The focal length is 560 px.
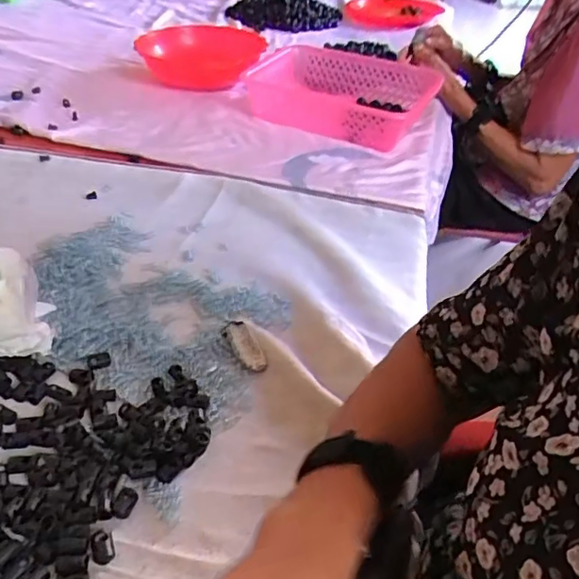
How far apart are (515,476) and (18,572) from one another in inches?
12.09

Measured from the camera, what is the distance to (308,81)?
1.074 meters

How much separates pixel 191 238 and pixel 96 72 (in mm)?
668

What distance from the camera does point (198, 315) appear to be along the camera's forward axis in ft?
1.869

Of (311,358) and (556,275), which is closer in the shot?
(556,275)

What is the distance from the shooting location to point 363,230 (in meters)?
0.719

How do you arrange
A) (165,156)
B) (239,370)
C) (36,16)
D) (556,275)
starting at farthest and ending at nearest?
(36,16) > (165,156) > (239,370) > (556,275)

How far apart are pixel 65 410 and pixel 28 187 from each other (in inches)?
15.63

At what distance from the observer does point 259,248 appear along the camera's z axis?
667 millimetres

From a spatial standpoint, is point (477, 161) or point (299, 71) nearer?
point (299, 71)

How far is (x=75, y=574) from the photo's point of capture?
1.173 feet

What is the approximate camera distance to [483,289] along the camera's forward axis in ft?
1.155

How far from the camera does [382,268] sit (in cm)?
65.7

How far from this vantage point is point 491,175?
1191 millimetres

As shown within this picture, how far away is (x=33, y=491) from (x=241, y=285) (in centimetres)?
28.9

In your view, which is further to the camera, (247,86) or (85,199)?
(247,86)

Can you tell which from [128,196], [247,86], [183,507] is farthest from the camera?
[247,86]

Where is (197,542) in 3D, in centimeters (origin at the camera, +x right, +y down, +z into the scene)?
(-6.3, 17.5, 38.9)

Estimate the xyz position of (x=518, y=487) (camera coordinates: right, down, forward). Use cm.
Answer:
(10.5, 9.1, 26.0)

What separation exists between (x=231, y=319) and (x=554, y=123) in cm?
71.0

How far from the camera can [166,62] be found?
3.583 ft

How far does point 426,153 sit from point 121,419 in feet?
2.207

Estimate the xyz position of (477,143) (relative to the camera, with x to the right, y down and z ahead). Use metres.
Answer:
(0.395, -0.306, 1.183)
